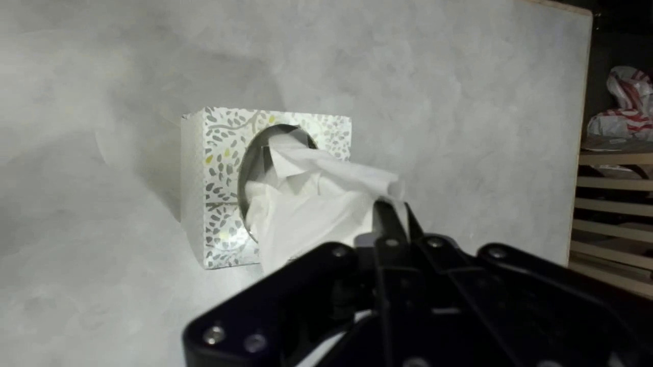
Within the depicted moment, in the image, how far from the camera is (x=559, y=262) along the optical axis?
66.3cm

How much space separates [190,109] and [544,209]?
572 mm

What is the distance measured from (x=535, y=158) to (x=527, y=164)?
0.020 m

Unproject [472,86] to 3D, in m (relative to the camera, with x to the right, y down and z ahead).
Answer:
(0.200, -0.136, 0.516)

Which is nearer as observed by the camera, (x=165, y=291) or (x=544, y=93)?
(x=165, y=291)

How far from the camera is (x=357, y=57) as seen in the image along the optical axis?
43.1 cm

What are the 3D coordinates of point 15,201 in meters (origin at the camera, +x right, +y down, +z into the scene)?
(-0.257, 0.014, 0.309)

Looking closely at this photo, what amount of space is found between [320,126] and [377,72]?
20.1cm

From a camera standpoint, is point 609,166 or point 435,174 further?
point 609,166

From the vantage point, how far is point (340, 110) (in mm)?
430

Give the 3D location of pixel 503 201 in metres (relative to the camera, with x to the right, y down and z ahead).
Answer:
(0.271, 0.025, 0.576)

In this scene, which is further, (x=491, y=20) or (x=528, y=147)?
(x=528, y=147)

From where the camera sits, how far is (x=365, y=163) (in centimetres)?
45.4

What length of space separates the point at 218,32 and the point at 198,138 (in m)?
0.160

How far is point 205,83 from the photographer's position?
0.362 m

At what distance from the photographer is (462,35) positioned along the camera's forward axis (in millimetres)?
497

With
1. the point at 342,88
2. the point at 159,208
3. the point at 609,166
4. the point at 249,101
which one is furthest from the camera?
the point at 609,166

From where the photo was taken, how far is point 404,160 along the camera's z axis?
1.579ft

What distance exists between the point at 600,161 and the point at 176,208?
81.0cm

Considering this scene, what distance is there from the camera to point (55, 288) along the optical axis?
12.95 inches

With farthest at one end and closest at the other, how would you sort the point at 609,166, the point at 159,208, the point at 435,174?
the point at 609,166
the point at 435,174
the point at 159,208

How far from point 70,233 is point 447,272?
1.120ft

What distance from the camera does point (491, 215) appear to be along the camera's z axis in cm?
56.8
